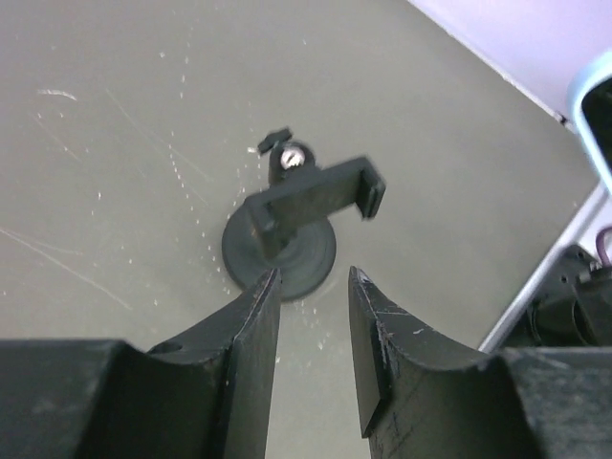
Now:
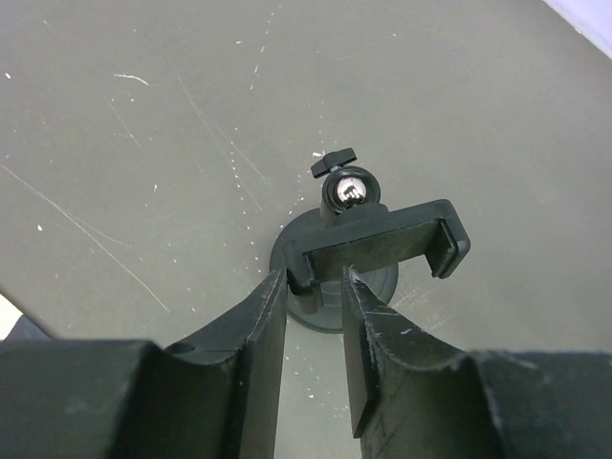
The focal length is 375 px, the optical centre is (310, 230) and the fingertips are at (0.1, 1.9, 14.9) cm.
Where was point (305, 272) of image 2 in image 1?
[265, 220]
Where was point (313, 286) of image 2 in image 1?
[272, 230]
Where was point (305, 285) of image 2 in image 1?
[265, 230]
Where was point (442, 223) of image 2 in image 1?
[362, 174]
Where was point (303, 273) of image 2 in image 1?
[263, 221]
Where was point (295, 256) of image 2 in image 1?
[257, 208]
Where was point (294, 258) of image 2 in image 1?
[256, 209]
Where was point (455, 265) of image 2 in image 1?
[377, 204]
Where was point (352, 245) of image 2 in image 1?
[300, 195]
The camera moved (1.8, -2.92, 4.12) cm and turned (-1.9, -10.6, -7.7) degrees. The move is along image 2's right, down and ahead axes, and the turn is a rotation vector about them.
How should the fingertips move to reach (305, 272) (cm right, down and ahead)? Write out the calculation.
Match in image 1: (265, 220)
Lens distortion: small
Without the rotation = (265, 220) rotated by (1.9, 10.6, 7.7) degrees = (337, 206)
Disparity in y = 206 - 272 = -66 px
Pixels from centre = 206 - 230 = -24 px
Depth = (focal length · move down - pixels from centre · move ahead) / disparity = (375 · (-2.92) - (-24) · 4.12) / (-66) = (-1095 - (-98.88)) / (-66) = -996.12 / (-66) = 15.1 cm
Right of the camera = (x - centre x) · depth / focal length = (305 - 310) · 15.1 / 375 = -0.2 cm
Down from the camera = (y - centre y) · depth / focal length = (272 - 230) · 15.1 / 375 = 1.7 cm
Offset = (right, down, depth) - fingertips = (-0.2, 1.7, 15.1) - (0.1, 1.9, 14.9) = (-0.3, -0.2, 0.2) cm
Between the fingers? yes
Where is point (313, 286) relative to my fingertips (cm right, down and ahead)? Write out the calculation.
Match in image 1: (272, 230)
Lens distortion: small
Without the rotation = (272, 230) rotated by (1.9, 10.6, 7.7) degrees = (343, 217)
Disparity in y = 217 - 286 = -69 px
Pixels from centre = 217 - 230 = -13 px
Depth = (focal length · move down - pixels from centre · move ahead) / disparity = (375 · (-2.92) - (-13) · 4.12) / (-69) = (-1095 - (-53.56)) / (-69) = -1041.44 / (-69) = 15.1 cm
Right of the camera = (x - centre x) · depth / focal length = (313 - 310) · 15.1 / 375 = 0.1 cm
Down from the camera = (y - centre y) · depth / focal length = (286 - 230) · 15.1 / 375 = 2.3 cm
Offset = (right, down, depth) - fingertips = (0.1, 2.3, 15.1) - (0.1, 1.9, 14.9) = (0.0, 0.4, 0.2) cm
Between the fingers? yes
